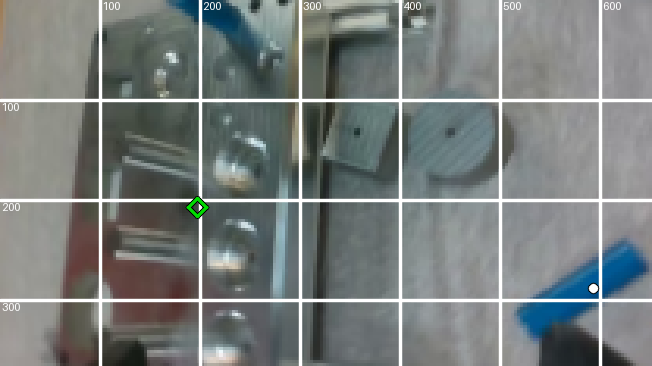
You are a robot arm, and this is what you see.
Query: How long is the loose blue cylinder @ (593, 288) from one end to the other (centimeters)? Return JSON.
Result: {"result_cm": 6.4}
